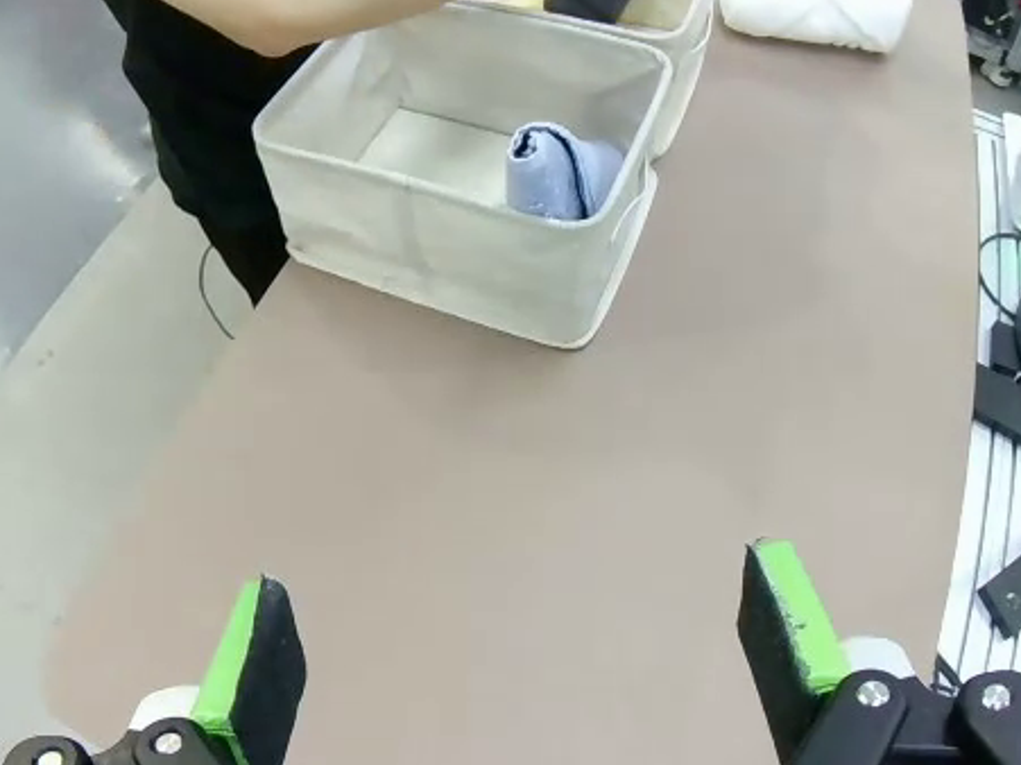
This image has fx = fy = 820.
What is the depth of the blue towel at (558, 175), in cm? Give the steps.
Physical size ≈ 5.7 cm
Edge pixels: (545, 217), (572, 135)
Size in pixels = √((572 − 545)² + (217 − 135)²) = 86 px
Distance = focal length × physical size ÷ size in pixels = 820 × 5.7 ÷ 86 = 54.3 cm
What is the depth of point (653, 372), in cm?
61.8
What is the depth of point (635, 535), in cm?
55.0
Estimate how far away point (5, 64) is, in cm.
248.3
